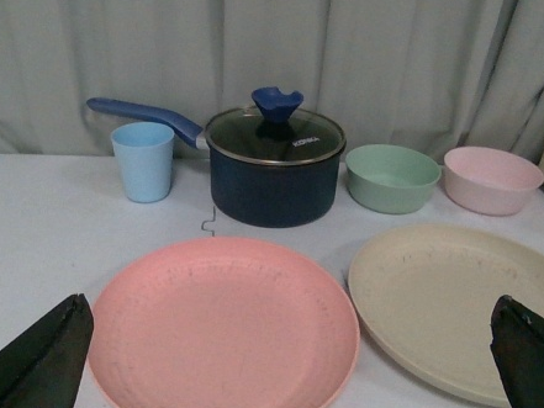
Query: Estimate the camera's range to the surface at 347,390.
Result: 39.8 cm
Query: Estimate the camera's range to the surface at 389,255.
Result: 52.3 cm
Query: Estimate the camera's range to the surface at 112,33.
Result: 58.0 cm
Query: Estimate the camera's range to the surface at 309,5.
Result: 58.1 cm
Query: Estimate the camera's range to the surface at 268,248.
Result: 50.3 cm
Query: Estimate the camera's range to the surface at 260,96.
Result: 57.4 cm
